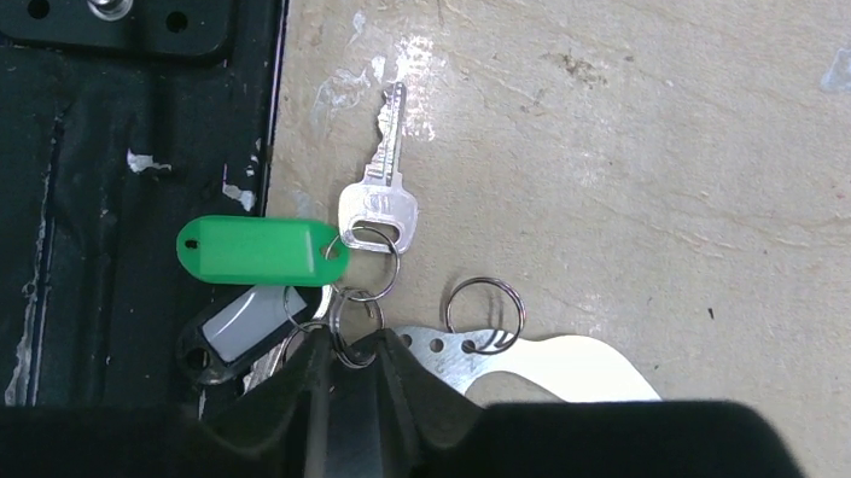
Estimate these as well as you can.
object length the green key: 4.8 cm.
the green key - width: 1.9 cm.
